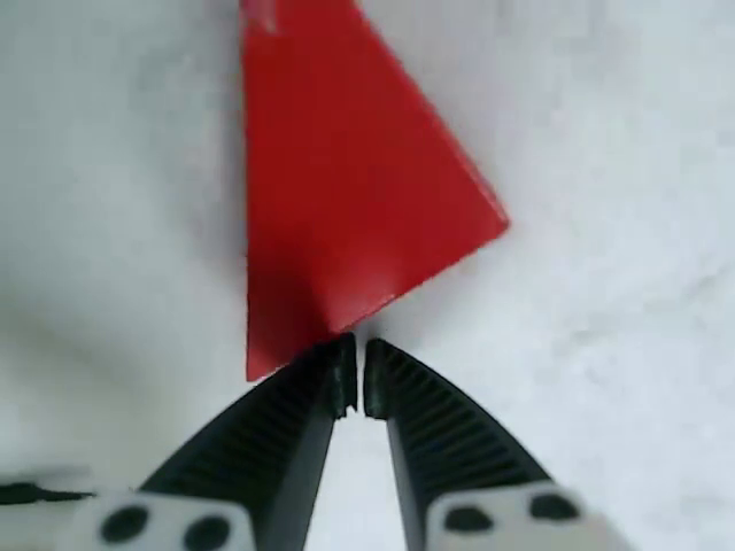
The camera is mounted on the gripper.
Input: Estimate the distance between the camera and the red triangle at (345, 195). I need it in mm.
Output: 101
Input: camera to the white counter at (597, 149) distance pls
I need it in mm.
Output: 98
Input: Which one's nearer, point (250, 332) or point (219, 102)?
Output: point (219, 102)
Input: I want to know how far point (666, 379) is from the camera. I need it in mm.
Output: 121
Input: how far the white counter at (597, 149) from the red triangle at (345, 195)
I need it in mm.
Output: 48
Input: Check whether the distance from the camera to point (459, 26) is below 40 mm.
Output: No.
Input: Can you tell how far point (173, 241) is from the camera? I need it in mm.
Output: 112
